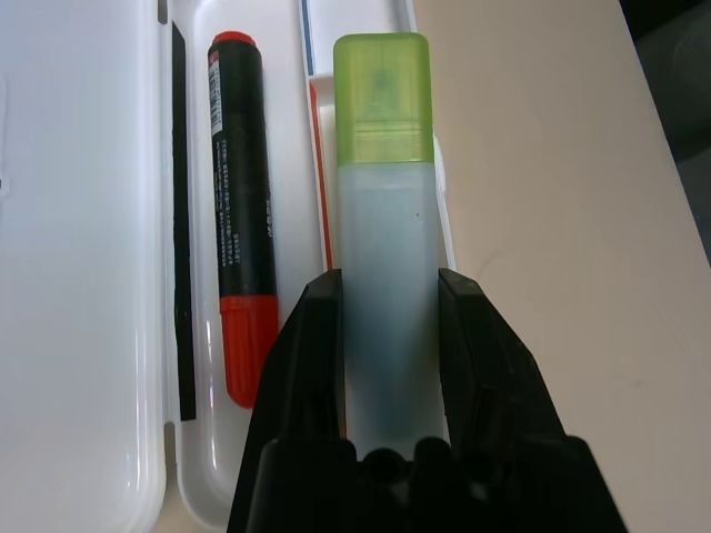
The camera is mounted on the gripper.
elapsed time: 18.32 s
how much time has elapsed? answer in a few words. 18.32 seconds
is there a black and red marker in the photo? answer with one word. yes
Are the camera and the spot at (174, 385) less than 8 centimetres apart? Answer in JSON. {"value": false}
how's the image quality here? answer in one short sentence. it's bright enough to see everything, but a bit soft and grainy.
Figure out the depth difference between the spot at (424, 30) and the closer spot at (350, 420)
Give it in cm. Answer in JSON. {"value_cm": 5}
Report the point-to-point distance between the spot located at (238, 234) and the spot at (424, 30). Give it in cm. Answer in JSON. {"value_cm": 10}
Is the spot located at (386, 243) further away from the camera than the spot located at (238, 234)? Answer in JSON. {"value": false}
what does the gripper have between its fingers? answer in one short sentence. it's holding a pale, translucent stick-shaped item with a green cap.
